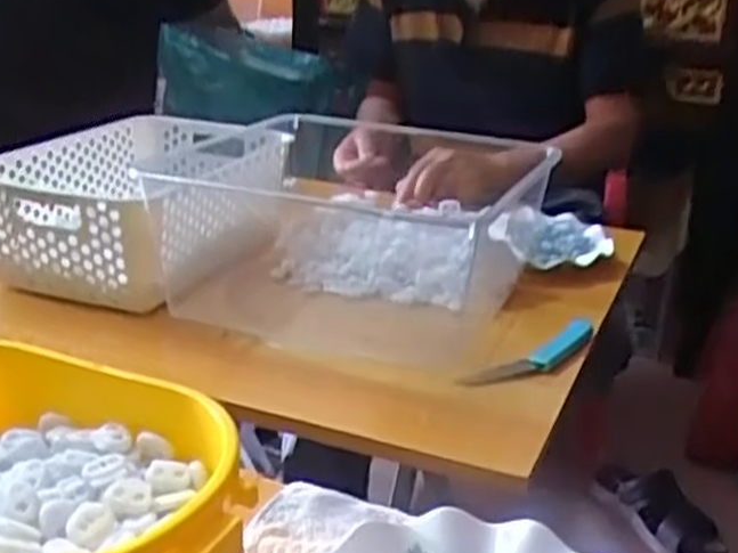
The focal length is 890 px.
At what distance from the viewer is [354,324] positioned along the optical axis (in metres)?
0.83

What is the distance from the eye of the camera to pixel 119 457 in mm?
454

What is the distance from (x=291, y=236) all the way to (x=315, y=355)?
18.9 centimetres

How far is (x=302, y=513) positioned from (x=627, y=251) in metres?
0.60

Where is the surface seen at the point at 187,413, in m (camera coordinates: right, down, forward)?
(-0.093, 0.070, 0.460)

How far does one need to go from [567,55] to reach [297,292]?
0.85m

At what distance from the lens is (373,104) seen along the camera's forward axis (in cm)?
158.9

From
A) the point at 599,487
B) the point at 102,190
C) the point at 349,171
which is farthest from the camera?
the point at 599,487

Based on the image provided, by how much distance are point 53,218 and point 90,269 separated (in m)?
0.05

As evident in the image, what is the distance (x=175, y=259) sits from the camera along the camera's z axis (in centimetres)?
79.3

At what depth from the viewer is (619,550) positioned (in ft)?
4.37

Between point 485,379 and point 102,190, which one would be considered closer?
point 485,379

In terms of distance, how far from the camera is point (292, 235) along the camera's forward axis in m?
0.92

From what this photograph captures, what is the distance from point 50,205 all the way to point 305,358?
0.838ft

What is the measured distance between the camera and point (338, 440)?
2.176 ft

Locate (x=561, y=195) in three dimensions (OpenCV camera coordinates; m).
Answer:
(0.301, -0.127, 1.387)

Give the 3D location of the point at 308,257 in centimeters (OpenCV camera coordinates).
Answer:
(-6.2, -2.0, 91.9)

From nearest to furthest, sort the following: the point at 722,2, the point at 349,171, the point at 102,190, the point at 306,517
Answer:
1. the point at 306,517
2. the point at 102,190
3. the point at 349,171
4. the point at 722,2

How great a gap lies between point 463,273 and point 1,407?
1.569 ft

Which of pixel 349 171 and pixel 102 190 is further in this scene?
pixel 349 171

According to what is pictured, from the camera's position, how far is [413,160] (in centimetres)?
129.2

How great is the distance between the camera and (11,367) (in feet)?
1.61

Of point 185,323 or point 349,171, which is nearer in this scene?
point 185,323
